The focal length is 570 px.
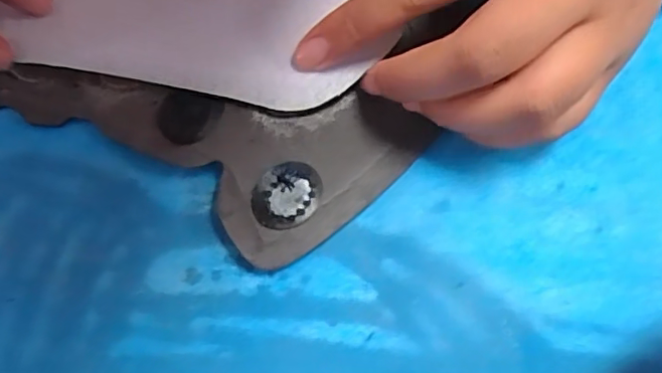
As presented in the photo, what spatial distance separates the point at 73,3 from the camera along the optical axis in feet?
0.621

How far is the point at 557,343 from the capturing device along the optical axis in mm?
181

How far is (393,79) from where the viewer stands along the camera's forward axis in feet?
0.601

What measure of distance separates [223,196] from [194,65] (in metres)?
0.047

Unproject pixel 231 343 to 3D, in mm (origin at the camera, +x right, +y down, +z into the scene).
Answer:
(-30, 46, 169)

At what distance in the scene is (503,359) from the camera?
0.574 feet

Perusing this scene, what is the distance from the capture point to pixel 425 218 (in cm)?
19.0

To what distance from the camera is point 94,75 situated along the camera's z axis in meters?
0.188

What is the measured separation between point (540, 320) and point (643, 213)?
0.171 ft

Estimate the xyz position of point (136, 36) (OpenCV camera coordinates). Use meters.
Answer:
(-0.067, -0.052, 0.188)

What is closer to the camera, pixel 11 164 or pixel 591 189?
pixel 11 164

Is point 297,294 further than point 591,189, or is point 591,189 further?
point 591,189

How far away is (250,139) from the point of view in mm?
185

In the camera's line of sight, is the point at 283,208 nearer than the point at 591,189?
Yes

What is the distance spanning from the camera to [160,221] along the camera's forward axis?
7.06 inches

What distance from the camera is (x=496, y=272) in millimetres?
185

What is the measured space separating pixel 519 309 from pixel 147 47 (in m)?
0.145

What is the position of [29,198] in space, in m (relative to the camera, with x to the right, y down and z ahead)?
(-0.097, 0.004, 0.173)

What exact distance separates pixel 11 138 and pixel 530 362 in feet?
0.580
